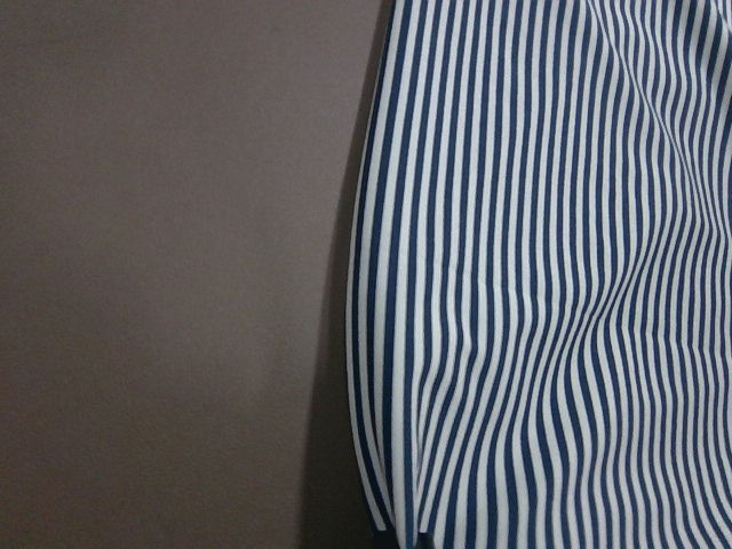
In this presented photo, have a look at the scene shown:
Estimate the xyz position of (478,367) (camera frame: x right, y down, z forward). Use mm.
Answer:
(39, 31, 184)

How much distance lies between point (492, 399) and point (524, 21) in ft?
0.51

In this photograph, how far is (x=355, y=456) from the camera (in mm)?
170

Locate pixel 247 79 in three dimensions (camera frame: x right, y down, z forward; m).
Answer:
(-0.040, -0.067, 0.179)

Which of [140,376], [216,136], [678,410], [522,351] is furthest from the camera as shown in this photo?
[678,410]

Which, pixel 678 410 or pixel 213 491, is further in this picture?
pixel 678 410

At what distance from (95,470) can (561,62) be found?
0.23 meters

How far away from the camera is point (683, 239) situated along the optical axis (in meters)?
0.23

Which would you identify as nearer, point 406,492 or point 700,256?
point 406,492

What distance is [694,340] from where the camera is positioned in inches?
9.06

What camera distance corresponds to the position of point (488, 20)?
0.21 m

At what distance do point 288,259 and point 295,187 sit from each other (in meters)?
0.03

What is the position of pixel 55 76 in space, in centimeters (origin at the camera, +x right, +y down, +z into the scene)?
(-9.2, -6.0, 15.7)

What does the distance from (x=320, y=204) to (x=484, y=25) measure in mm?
104

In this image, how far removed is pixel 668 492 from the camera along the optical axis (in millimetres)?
210

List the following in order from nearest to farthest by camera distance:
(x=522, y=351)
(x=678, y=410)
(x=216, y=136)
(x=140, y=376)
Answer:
(x=140, y=376) → (x=216, y=136) → (x=522, y=351) → (x=678, y=410)

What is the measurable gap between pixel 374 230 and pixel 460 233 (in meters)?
0.03

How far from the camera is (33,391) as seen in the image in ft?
0.46

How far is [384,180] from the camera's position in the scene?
0.18m

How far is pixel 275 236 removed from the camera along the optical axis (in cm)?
17.3

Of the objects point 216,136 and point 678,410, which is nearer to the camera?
point 216,136

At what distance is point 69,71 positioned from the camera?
158 mm

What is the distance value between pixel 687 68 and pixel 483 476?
0.21 meters
